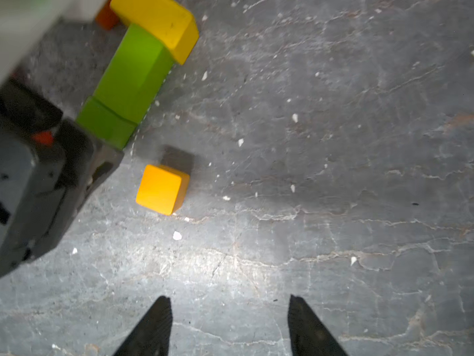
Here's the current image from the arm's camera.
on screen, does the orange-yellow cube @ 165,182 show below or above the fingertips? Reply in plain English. The orange-yellow cube @ 165,182 appears above the fingertips in the camera image.
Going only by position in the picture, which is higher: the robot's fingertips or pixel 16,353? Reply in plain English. The robot's fingertips are higher in the picture.
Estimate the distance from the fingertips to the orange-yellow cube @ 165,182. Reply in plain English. approx 4.1 in
